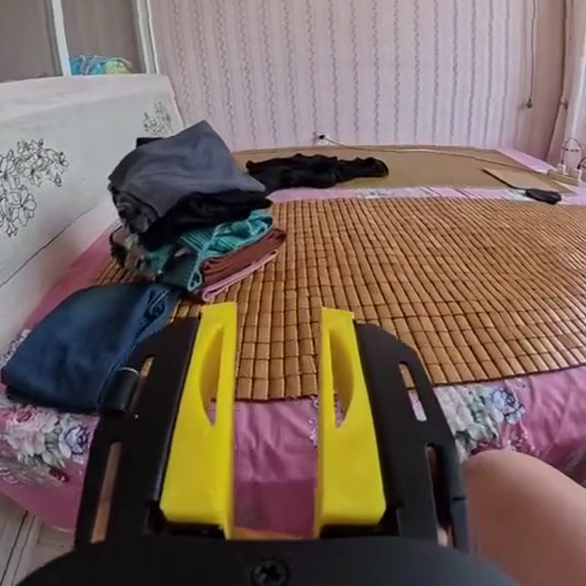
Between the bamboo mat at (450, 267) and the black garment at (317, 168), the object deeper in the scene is the black garment.
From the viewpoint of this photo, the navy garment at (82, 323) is 650 mm away.
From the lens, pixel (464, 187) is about 1413 mm away.
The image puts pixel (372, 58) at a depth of 1964 mm.
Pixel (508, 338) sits 607 mm from the camera.
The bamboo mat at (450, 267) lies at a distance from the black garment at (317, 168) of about 895 mm.
